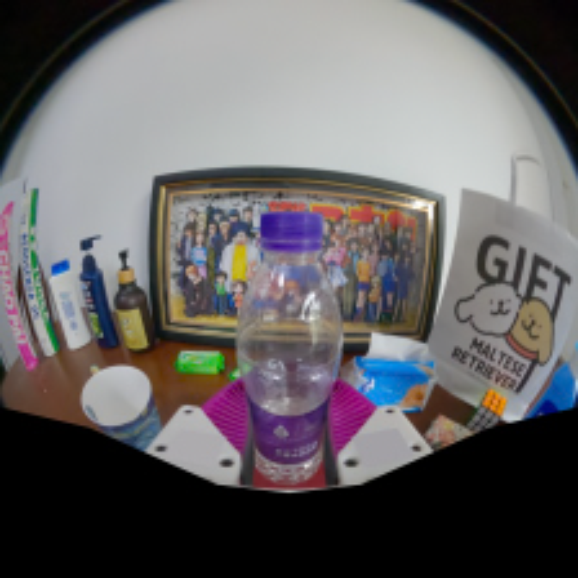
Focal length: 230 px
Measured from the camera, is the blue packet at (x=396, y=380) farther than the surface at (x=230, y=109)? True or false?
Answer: False.
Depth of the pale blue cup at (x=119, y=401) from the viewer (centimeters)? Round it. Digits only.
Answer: 18
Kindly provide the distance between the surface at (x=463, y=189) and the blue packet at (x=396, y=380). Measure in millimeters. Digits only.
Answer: 322
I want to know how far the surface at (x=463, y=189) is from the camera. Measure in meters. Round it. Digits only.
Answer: 0.25
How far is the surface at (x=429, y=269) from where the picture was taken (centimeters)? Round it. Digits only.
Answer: 41
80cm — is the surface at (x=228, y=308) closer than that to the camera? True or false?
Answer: True.
